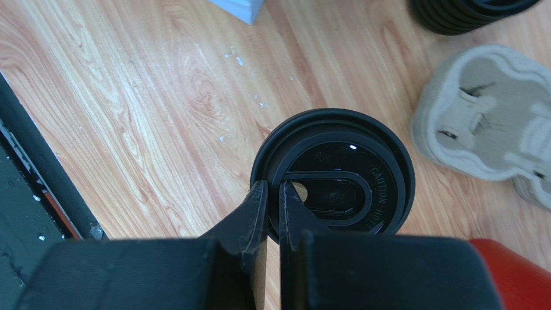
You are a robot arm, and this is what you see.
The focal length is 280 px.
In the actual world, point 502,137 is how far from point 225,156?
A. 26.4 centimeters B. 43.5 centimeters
A

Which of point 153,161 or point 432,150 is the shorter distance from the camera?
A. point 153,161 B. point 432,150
B

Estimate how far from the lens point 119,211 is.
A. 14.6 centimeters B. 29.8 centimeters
B

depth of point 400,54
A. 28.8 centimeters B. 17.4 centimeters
A

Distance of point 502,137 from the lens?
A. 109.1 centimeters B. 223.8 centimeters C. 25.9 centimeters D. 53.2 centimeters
C

